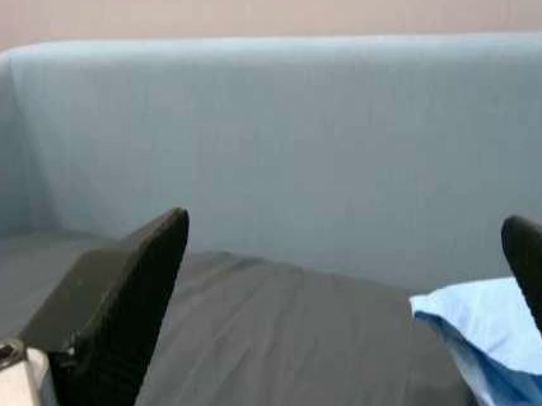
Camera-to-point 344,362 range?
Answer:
53.9 cm
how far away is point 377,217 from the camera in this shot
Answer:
82.2 cm
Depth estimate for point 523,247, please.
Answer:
11.2 cm
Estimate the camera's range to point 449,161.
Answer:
75.7 cm
